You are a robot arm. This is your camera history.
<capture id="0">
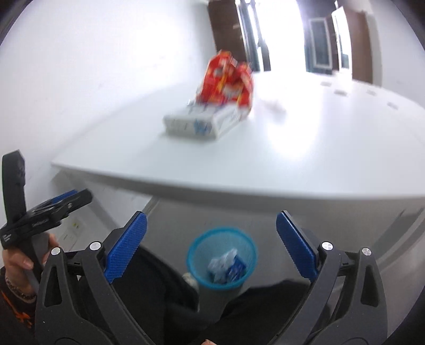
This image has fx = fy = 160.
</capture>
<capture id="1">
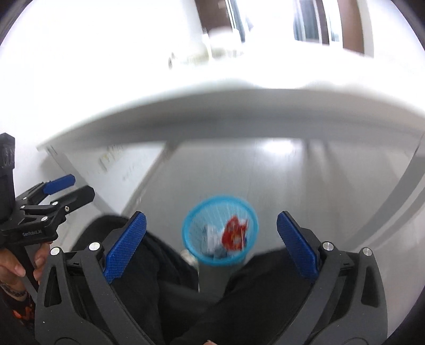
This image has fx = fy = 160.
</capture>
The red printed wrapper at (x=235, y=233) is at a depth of twenty-two inches.
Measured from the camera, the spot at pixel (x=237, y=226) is twenty-two inches away.
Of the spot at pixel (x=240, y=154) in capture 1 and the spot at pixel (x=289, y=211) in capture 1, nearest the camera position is the spot at pixel (x=289, y=211) in capture 1.
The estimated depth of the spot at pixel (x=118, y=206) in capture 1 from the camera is thirty-five inches.
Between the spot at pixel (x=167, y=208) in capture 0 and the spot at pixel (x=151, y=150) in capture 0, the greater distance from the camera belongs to the spot at pixel (x=167, y=208) in capture 0.
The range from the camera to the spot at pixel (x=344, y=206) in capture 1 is twenty-six inches.
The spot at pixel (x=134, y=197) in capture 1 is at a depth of forty inches.
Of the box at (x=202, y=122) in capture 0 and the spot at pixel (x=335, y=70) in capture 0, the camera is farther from the spot at pixel (x=335, y=70) in capture 0.
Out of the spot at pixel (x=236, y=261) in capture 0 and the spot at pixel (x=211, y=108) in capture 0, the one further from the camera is the spot at pixel (x=236, y=261) in capture 0.
